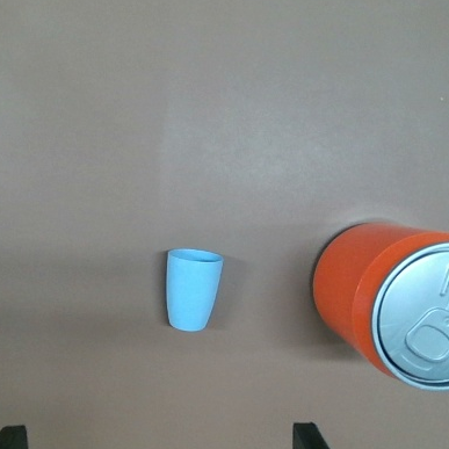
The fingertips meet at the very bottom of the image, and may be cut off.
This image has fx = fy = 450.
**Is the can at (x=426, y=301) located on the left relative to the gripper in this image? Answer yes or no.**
no

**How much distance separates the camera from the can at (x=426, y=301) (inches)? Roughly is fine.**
19 in

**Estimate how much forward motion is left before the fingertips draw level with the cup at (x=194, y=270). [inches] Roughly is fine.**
18 in

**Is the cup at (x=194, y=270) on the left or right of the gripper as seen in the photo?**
right

